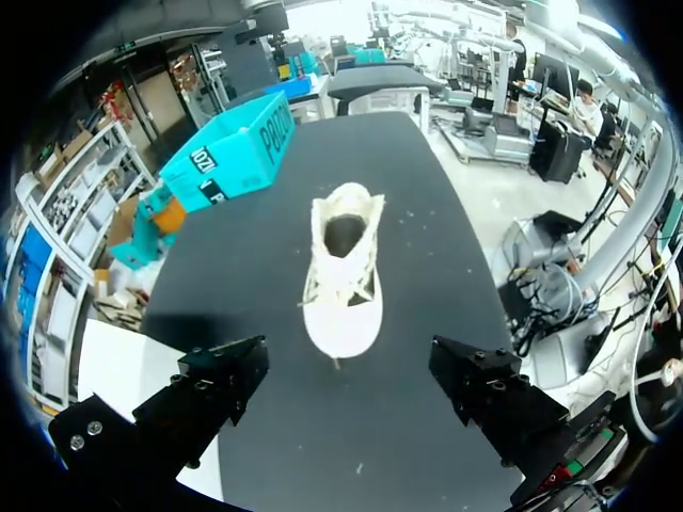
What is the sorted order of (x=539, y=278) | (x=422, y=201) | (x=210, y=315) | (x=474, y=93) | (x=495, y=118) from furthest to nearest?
1. (x=474, y=93)
2. (x=495, y=118)
3. (x=539, y=278)
4. (x=422, y=201)
5. (x=210, y=315)

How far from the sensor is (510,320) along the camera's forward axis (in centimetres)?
78.8

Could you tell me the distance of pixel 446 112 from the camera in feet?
7.173

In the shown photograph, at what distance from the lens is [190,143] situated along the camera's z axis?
1.622 ft

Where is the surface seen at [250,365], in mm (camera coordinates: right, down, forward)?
(-41, 44, 82)

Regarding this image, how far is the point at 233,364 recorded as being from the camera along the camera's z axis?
0.070 m

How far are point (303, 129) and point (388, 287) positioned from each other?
648 mm

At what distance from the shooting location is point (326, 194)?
43.7cm

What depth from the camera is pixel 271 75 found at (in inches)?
47.19

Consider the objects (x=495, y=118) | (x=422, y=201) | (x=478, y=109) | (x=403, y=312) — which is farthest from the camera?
(x=478, y=109)

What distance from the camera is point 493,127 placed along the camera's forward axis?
133.9 cm

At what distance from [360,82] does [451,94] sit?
199.8 centimetres

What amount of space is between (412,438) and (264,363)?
0.694ft

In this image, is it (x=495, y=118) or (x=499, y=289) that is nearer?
(x=499, y=289)

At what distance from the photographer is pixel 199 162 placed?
1.300 ft

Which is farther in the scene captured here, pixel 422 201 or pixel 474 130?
pixel 474 130

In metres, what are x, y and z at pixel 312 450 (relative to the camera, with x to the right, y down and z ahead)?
(-0.043, 0.224, 0.196)

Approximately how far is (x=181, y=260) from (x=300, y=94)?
1.366 metres

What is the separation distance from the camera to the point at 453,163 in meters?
1.590

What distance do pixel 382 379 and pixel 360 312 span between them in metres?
0.088

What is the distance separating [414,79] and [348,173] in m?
1.231

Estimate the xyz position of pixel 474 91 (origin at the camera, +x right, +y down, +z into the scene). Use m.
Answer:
(1.816, -2.466, 2.160)

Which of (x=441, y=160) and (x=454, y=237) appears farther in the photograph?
(x=441, y=160)
